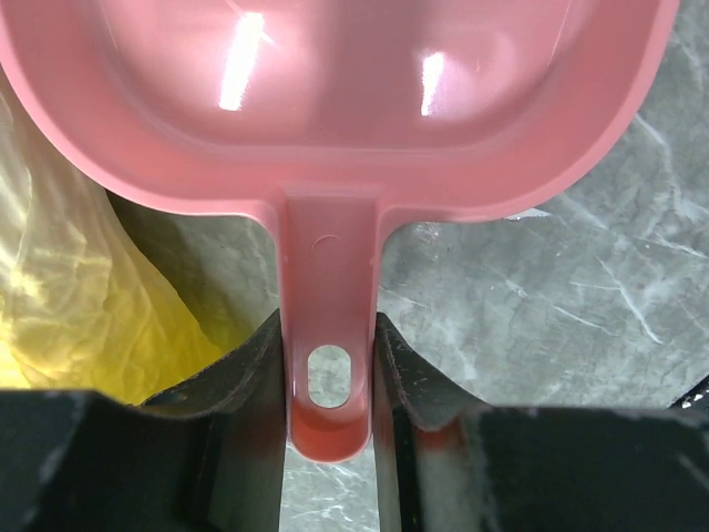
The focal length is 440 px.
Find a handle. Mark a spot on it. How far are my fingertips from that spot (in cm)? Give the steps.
Where the fingertips would meet: at (335, 320), depth ≈ 14.9 cm
Handle: at (328, 246), depth ≈ 11.0 cm
Forward = object depth - fingertip depth = 11.0 - 14.9 = -3.9 cm
Right of the fingertips ≈ 0.0 cm
Down from the fingertips ≈ -2.3 cm
Total distance = sqrt(forward^2 + right^2 + down^2) = sqrt((-3.9)^2 + 0.0^2 + (-2.3)^2) = 4.5 cm
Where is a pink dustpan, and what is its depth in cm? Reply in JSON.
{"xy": [336, 122], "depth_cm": 12.4}
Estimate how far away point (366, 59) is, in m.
0.116
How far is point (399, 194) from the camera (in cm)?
10.8
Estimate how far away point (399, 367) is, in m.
0.095
